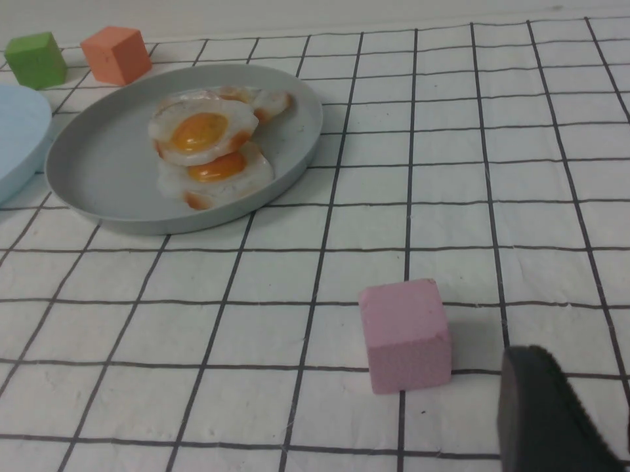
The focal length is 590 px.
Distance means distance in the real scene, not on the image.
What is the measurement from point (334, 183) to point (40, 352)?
191mm

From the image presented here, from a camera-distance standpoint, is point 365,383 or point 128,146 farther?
point 128,146

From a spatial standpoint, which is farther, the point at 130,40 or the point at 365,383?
the point at 130,40

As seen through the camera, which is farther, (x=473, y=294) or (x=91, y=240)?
(x=91, y=240)

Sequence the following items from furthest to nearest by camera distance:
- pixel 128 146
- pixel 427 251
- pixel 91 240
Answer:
1. pixel 128 146
2. pixel 91 240
3. pixel 427 251

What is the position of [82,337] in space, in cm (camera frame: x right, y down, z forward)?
(-12.0, 5.3, 31.7)

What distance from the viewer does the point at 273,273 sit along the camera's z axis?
33.1 cm

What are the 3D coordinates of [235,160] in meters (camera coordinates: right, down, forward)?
(-0.052, -0.049, 0.395)

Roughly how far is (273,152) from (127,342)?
6.61 inches

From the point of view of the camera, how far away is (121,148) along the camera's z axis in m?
0.441

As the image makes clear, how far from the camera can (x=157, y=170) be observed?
414 mm

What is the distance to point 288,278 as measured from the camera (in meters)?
0.326

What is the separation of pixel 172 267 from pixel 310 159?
115 millimetres

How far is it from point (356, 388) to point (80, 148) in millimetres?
284

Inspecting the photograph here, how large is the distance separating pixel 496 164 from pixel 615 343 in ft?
0.479

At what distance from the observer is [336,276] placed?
0.322 meters

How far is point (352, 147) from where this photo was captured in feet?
1.345

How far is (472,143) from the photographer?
0.393 metres

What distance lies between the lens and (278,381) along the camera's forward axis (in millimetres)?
278

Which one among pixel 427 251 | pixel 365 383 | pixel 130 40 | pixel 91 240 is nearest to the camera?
pixel 365 383

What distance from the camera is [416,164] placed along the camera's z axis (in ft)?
1.265

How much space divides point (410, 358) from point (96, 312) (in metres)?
0.177

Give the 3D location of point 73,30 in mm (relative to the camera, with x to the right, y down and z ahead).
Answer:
(-236, -202, 607)
